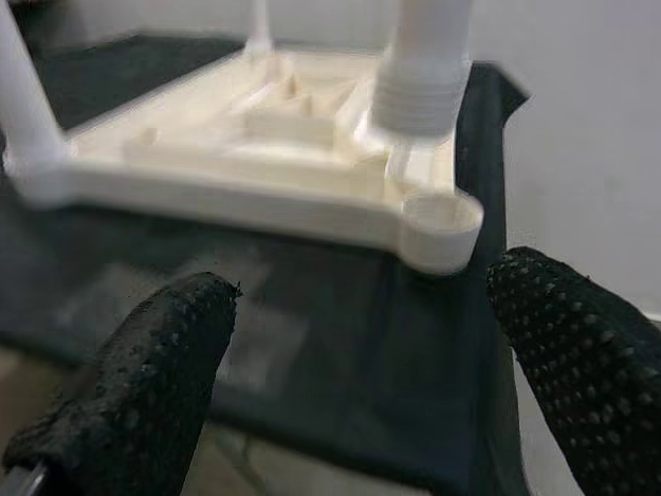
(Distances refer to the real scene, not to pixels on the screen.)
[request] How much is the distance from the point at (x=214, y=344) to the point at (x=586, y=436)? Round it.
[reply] 7 centimeters.
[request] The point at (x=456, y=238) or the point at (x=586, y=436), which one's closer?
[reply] The point at (x=586, y=436).
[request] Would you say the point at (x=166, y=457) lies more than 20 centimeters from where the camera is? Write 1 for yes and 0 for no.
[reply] 0
